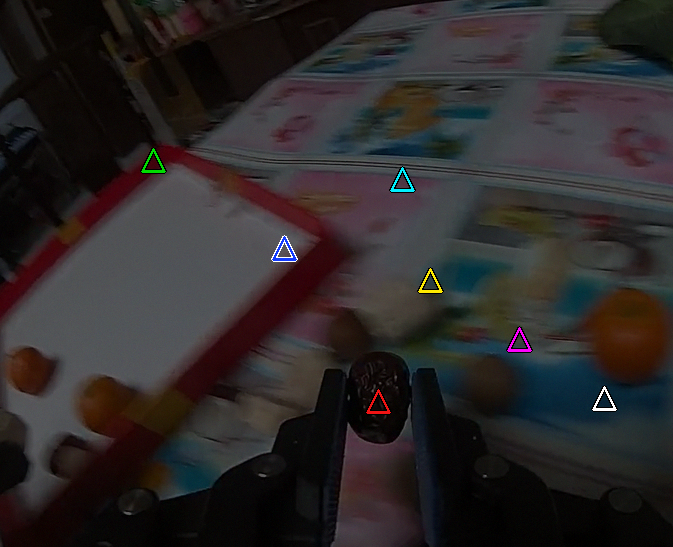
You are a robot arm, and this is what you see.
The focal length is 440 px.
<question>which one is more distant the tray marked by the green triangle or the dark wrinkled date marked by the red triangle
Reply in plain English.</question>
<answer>The more distant is the tray.</answer>
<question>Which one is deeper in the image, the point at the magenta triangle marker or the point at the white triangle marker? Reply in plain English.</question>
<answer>The point at the magenta triangle marker is further away.</answer>
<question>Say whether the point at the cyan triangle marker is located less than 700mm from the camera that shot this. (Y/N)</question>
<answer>Y</answer>
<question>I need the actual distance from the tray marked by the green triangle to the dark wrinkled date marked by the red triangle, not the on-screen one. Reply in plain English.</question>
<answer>Somewhere around 360mm.</answer>
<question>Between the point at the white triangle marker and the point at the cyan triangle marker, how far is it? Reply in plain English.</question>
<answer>About 181mm apart.</answer>
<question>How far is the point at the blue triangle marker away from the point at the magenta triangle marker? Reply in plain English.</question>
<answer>My estimate is 149mm.</answer>
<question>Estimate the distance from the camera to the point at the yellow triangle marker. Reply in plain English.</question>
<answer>Maybe 206mm.</answer>
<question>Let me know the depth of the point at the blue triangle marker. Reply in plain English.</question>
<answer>Estimated at 262mm.</answer>
